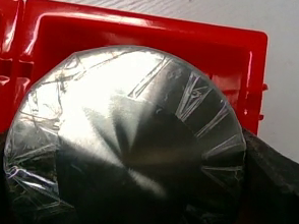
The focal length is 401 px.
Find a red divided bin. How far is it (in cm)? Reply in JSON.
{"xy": [233, 48], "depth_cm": 19.7}
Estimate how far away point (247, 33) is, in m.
0.196
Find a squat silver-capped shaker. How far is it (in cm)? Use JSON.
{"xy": [126, 164], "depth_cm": 10.6}
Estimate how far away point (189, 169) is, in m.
0.108
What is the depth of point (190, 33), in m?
0.193
